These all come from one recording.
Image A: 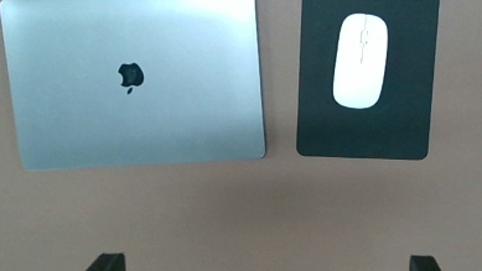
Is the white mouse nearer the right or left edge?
right
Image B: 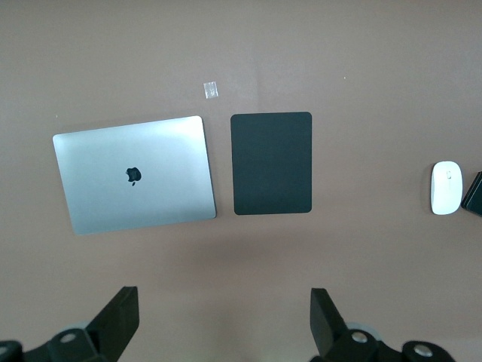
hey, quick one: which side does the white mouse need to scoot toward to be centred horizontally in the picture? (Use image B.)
left
